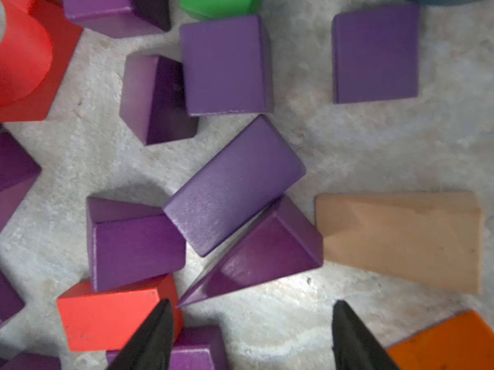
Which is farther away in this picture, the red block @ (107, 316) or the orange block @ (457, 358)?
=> The red block, it's more distant.
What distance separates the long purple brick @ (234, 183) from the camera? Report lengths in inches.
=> Somewhere near 4.5 inches.
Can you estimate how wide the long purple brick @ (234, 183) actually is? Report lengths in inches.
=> roughly 1.1 inches
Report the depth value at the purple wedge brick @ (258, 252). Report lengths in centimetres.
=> Looks like 11.2 centimetres.
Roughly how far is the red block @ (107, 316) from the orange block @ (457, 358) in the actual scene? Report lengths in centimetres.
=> approx 15.6 centimetres
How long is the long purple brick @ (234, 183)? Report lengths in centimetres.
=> That's around 5.9 centimetres.
